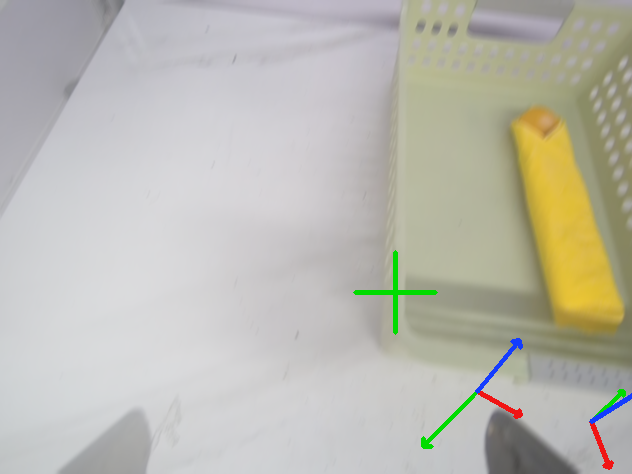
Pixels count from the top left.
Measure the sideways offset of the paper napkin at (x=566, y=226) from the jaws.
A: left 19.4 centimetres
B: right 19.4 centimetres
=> B
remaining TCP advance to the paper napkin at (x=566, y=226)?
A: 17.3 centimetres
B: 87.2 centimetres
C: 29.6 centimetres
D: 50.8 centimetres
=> A
